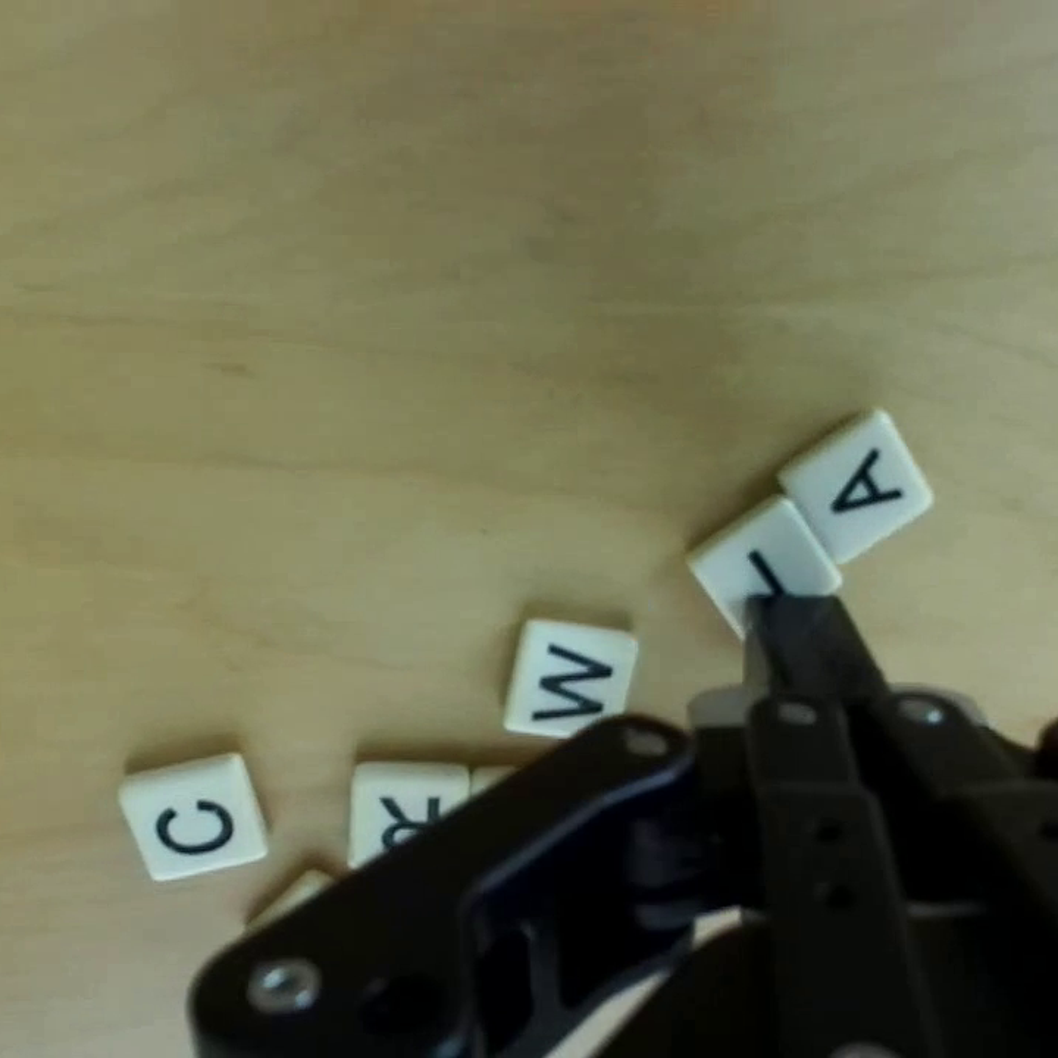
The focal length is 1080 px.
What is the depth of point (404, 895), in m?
0.096
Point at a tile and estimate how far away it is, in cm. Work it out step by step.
Pixel: (193, 810)
Opposite edges: (132, 831), (257, 803)
Apparent size = √((257 - 132)² + (831 - 803)²) = 128 px
True size ≈ 1.9 cm
Depth = focal length · true size / apparent size = 1080 · 1.9 / 128 = 16.0 cm
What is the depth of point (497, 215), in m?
0.143
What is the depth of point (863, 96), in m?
0.145
